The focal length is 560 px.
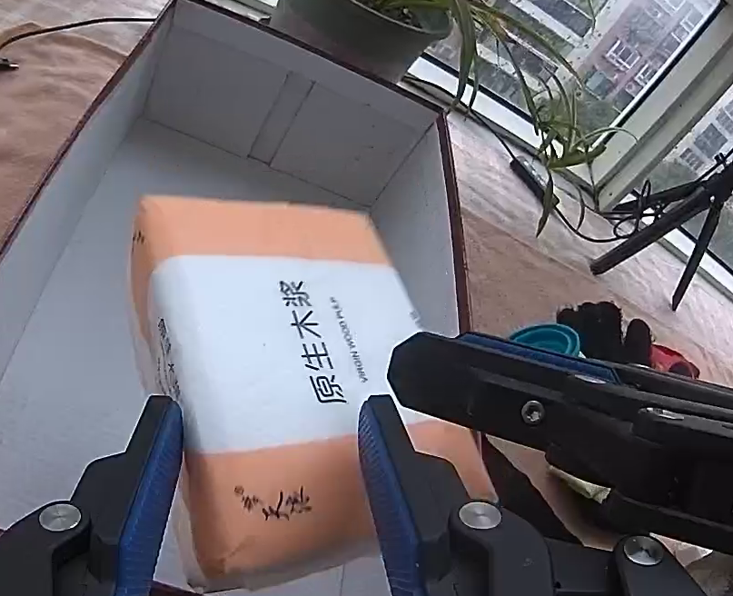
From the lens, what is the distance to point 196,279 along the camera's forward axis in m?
0.13

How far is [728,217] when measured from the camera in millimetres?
751

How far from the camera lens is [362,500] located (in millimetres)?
121

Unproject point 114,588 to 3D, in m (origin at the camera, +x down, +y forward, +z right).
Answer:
(0.042, 0.066, -0.034)

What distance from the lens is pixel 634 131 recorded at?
62.5 cm

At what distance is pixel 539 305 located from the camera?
1.565 ft

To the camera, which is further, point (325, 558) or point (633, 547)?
point (325, 558)

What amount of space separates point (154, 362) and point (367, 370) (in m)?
0.05

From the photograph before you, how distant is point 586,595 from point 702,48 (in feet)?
2.22

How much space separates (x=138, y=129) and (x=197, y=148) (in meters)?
0.04

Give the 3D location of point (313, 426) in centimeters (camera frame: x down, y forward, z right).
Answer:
(2.9, 12.5, -1.1)

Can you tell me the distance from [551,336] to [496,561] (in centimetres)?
35.3

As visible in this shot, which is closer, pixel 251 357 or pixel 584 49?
pixel 251 357

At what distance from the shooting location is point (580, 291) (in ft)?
1.75

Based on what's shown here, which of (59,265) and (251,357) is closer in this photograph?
(251,357)

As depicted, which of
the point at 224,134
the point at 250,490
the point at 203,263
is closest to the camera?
the point at 250,490

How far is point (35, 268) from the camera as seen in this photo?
21.5 cm

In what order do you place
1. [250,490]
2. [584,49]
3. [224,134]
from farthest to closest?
[584,49] > [224,134] > [250,490]

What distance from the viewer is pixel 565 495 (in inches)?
14.54

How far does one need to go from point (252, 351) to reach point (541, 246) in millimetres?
469

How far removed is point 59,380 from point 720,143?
2.683 ft

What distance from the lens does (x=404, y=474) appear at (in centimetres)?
9.5

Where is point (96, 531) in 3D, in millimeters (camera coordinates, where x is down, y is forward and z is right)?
(36, 71, -39)
